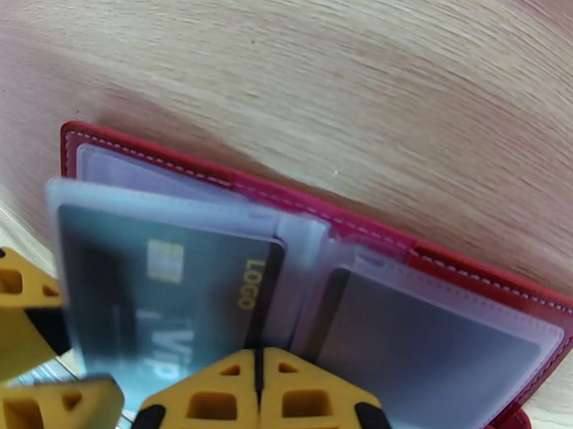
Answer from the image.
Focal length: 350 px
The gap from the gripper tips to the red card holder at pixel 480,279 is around 6.2 centimeters.
